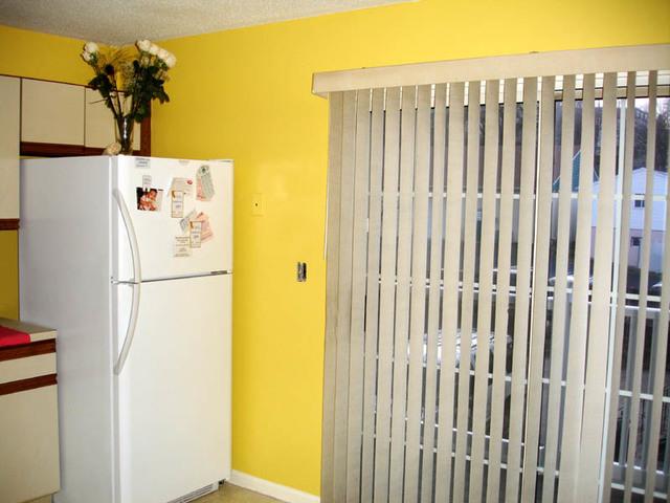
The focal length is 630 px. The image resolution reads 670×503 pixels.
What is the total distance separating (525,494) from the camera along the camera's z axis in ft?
8.77

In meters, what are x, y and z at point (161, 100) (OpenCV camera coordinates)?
(-0.94, -0.82, 3.40)

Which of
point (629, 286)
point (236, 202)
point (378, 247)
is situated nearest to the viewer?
point (629, 286)

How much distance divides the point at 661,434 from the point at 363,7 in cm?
230

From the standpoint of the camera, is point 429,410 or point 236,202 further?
point 236,202

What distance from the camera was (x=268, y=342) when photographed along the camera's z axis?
11.6ft

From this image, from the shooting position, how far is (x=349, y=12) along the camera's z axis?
10.2ft

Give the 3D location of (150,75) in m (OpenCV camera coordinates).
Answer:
(-0.99, -0.94, 3.35)

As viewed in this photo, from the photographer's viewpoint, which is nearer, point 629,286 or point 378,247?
point 629,286

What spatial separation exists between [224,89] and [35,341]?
1.69 meters

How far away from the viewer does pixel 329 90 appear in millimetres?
3041

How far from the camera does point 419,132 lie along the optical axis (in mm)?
2834

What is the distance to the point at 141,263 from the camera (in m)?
3.00

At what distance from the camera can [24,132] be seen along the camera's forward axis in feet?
10.6

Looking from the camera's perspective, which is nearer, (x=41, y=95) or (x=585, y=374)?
(x=585, y=374)

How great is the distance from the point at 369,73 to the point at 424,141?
42cm

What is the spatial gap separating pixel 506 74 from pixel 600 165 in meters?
0.53

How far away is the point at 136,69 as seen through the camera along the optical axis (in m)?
3.37

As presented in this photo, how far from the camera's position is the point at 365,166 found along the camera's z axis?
3.00 meters

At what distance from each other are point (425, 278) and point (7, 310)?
2391mm

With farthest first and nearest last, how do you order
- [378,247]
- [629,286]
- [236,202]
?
[236,202], [378,247], [629,286]

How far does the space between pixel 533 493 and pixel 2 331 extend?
103 inches

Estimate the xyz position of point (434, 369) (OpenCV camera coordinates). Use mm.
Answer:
(455, 536, 2863)
